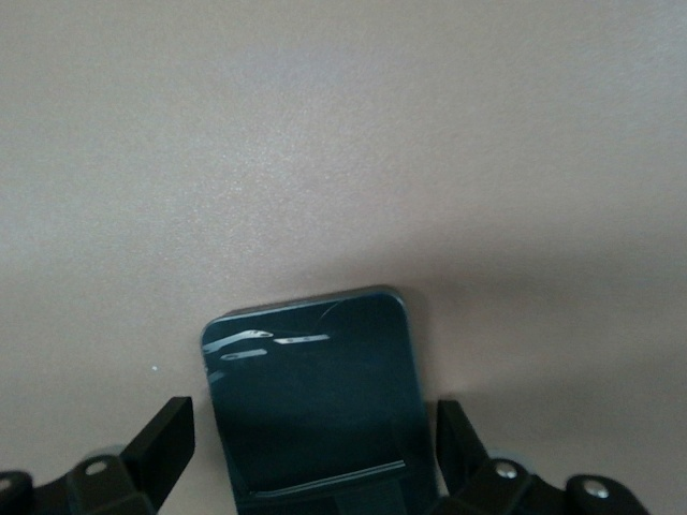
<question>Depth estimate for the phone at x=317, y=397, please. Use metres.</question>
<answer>~0.141 metres</answer>
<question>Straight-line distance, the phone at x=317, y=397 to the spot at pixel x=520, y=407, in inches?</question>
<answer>~2.8 inches</answer>
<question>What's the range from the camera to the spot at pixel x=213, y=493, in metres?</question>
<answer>~0.160 metres</answer>
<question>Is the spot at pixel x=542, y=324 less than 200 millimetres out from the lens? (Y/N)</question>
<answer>Y</answer>
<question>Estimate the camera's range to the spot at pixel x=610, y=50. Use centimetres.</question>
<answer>~13.9 centimetres</answer>
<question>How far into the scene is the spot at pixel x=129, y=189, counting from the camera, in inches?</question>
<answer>~6.3 inches</answer>
